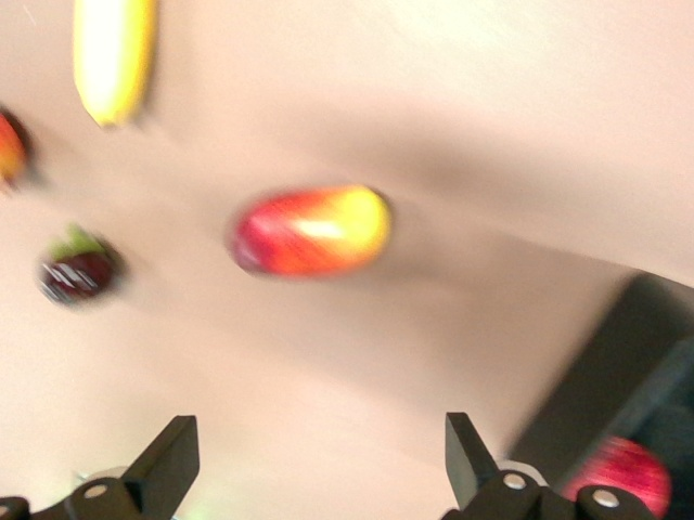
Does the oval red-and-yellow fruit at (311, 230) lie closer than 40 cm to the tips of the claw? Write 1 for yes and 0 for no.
1
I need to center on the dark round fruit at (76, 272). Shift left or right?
Left
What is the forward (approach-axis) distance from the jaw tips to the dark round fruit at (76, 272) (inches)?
Approximately 8 in
